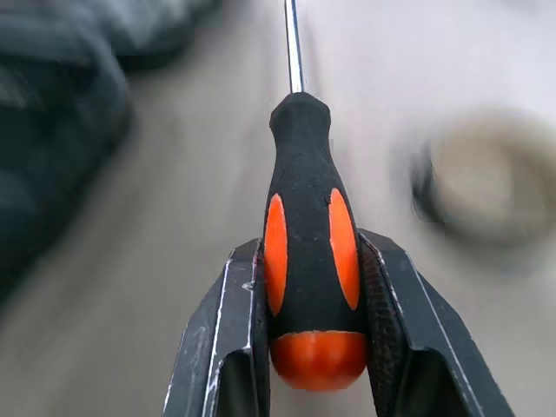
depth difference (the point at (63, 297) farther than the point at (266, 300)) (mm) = 25
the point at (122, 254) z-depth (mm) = 110
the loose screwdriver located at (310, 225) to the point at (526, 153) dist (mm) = 98
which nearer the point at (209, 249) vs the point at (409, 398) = point at (409, 398)
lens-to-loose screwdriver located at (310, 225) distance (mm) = 80
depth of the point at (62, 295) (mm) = 103
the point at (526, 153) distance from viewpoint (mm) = 124
